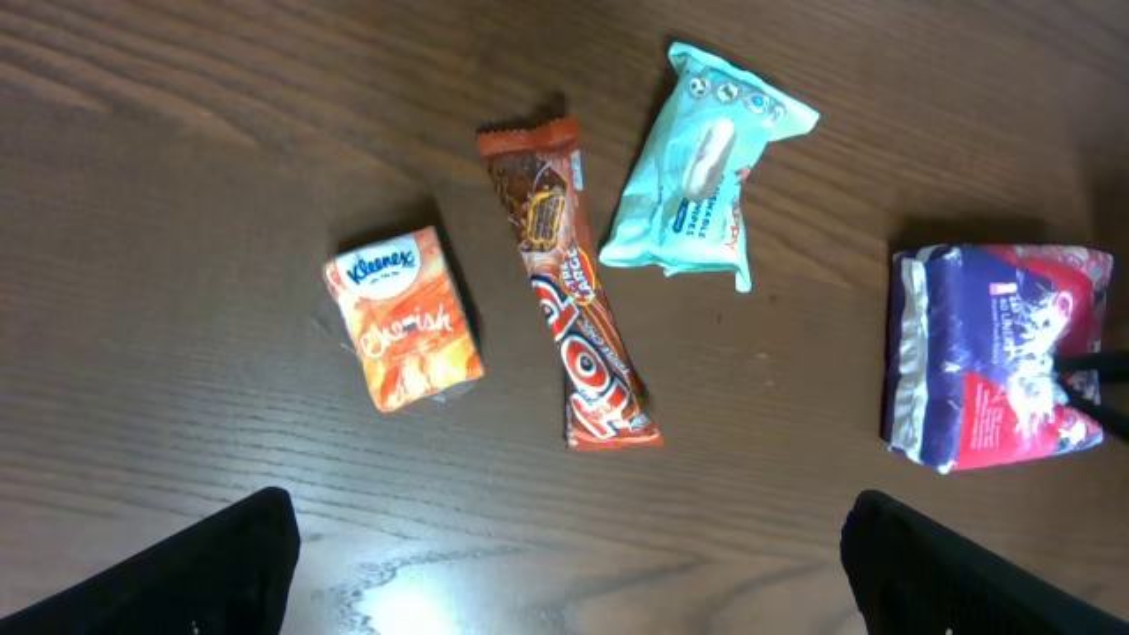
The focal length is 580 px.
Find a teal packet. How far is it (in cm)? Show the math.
Location: (727, 113)
Opposite edges: (679, 272), (747, 72)
Span in the image = sqrt((747 - 679)**2 + (272 - 72)**2) = 211 px
Actual span ~ 11.0 cm
Depth = focal length * actual span / span in the image = 580 * 11.0 / 211 = 30.2 cm
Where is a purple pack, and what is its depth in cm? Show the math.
Location: (997, 306)
Opposite edges: (991, 465), (1003, 245)
Span in the image = sqrt((1003 - 991)**2 + (465 - 245)**2) = 220 px
Actual span ~ 12.8 cm
Depth = focal length * actual span / span in the image = 580 * 12.8 / 220 = 33.7 cm
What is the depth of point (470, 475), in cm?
30.4
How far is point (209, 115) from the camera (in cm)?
25.9
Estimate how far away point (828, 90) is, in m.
0.346
